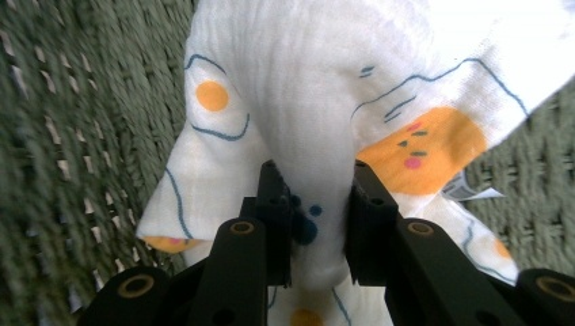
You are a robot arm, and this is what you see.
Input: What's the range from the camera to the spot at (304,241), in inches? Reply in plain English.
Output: The z-distance from the camera to the spot at (304,241) is 3.5 inches.
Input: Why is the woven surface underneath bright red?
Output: It isn't red; it's a dull greyish green.
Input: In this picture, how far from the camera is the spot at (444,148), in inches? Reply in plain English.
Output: The spot at (444,148) sits 3.9 inches from the camera.
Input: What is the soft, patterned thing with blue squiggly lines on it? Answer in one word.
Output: Cloth
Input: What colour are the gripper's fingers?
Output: The gripper's fingers are black.
